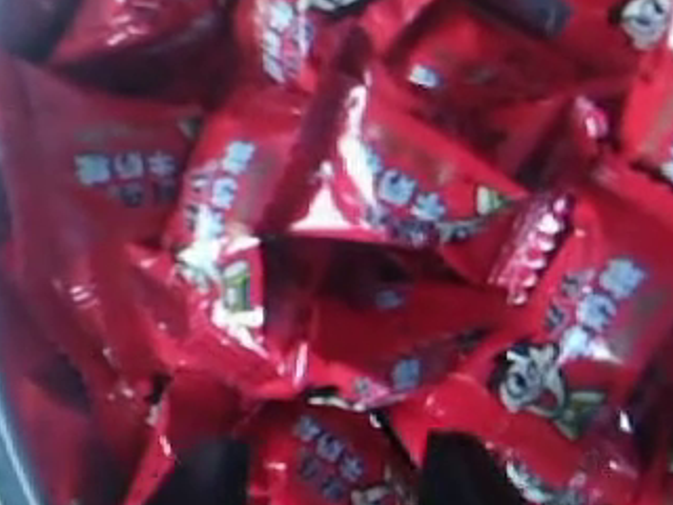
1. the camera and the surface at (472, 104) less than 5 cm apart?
No
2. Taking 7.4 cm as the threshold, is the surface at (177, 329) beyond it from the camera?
Yes
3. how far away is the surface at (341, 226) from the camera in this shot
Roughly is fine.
Roughly 13 cm from the viewpoint.
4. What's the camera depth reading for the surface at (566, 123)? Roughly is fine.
Roughly 13 cm.
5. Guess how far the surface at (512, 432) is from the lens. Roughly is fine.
Its depth is about 14 cm.
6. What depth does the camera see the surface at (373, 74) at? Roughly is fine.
The camera is 13 cm from the surface at (373, 74).
